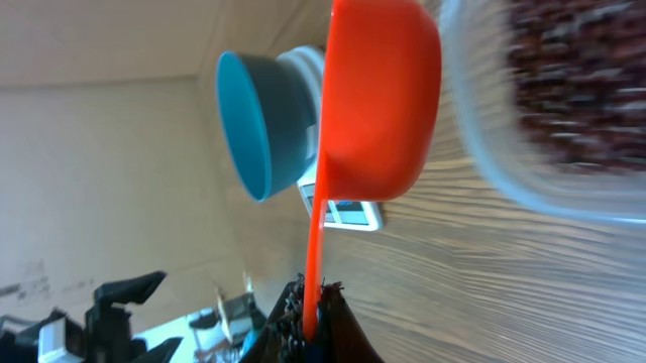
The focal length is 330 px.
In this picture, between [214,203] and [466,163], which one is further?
[214,203]

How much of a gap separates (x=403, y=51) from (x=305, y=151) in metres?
0.25

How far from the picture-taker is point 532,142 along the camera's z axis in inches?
5.68

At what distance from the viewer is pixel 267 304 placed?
0.96 metres

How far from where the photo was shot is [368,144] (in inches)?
3.61

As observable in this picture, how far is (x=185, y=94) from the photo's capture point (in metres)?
1.05

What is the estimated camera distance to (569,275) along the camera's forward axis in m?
0.19

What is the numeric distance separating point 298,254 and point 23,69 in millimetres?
765

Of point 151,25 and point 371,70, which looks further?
point 151,25

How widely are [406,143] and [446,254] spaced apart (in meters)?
0.22

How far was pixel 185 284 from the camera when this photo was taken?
104.5 cm

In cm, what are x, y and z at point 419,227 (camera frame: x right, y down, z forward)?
(9.1, 4.4, 30.2)

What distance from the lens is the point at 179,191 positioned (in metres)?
1.05

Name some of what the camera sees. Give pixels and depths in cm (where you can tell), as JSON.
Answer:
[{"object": "blue bowl", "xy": [252, 127]}, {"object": "red scoop", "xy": [379, 101], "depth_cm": 9.1}]

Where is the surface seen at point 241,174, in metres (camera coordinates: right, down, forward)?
(-0.103, -0.007, 0.428)

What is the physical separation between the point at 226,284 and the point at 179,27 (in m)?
0.79

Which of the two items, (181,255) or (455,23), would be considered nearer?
(455,23)

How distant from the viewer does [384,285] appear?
0.38 metres
